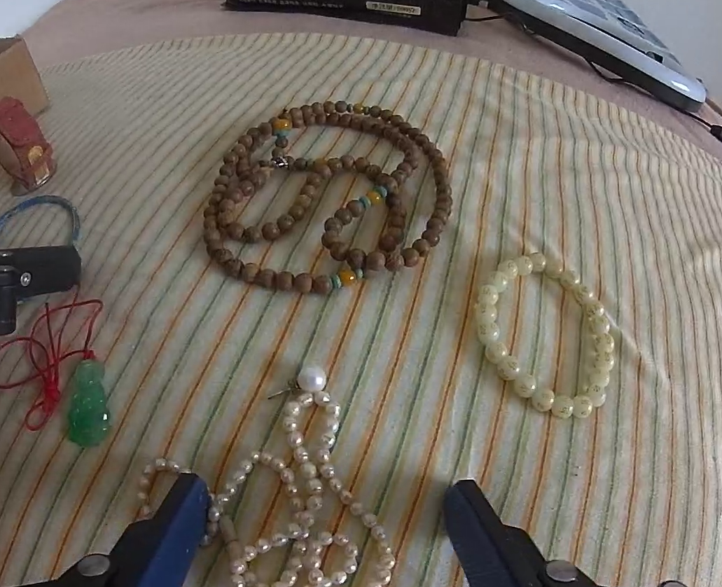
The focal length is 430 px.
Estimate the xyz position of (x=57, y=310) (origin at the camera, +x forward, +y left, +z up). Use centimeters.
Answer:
(13.9, 11.8, -0.2)

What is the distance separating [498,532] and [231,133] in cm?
20.8

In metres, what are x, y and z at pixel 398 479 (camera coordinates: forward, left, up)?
(0.114, -0.011, -0.052)

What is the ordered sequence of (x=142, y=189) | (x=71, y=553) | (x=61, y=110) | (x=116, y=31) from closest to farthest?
1. (x=71, y=553)
2. (x=142, y=189)
3. (x=61, y=110)
4. (x=116, y=31)

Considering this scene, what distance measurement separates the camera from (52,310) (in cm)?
13.9

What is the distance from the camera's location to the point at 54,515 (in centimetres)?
9.6

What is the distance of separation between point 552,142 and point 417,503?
0.20m

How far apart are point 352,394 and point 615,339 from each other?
105mm

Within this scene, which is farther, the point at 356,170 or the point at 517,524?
the point at 356,170

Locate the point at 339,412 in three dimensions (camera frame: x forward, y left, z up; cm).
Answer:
(12.4, 0.6, -3.5)

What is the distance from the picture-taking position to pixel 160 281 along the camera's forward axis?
0.15 m

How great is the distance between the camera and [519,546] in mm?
75

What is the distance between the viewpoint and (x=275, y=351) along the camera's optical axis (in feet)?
0.44

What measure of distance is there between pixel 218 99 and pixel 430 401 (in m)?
0.21

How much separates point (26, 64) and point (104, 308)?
0.23 meters

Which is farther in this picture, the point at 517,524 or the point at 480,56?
the point at 480,56

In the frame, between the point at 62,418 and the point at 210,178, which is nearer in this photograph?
the point at 62,418

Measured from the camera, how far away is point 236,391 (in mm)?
126

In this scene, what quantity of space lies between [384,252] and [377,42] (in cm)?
21.3

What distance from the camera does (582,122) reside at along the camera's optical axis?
242 mm

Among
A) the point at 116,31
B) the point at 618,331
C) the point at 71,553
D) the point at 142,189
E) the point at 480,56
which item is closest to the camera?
the point at 71,553

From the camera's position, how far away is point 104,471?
0.11m

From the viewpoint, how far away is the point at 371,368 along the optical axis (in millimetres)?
133
